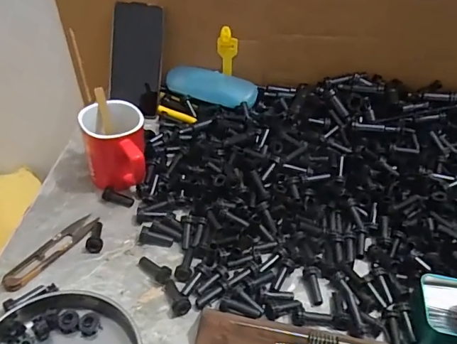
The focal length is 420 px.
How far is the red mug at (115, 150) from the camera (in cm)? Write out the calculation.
Endpoints: (116, 99), (116, 190)
Real size ≈ 11.2 cm
Apparent size = 190 - 99 = 91 px
Distance from the camera = focal length · real size / apparent size = 420 · 11.2 / 91 = 51.7 cm
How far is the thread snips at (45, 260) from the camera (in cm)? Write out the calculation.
Endpoints: (1, 279), (101, 229)
Real size ≈ 12.1 cm
Apparent size = √((101 - 1)² + (279 - 229)²) = 112 px
Distance from the camera = focal length · real size / apparent size = 420 · 12.1 / 112 = 45.4 cm
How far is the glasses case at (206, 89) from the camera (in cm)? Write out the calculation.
Endpoints: (167, 73), (256, 99)
Real size ≈ 14.7 cm
Apparent size = √((256 - 167)² + (99 - 73)²) = 93 px
Distance from the camera = focal length · real size / apparent size = 420 · 14.7 / 93 = 66.4 cm
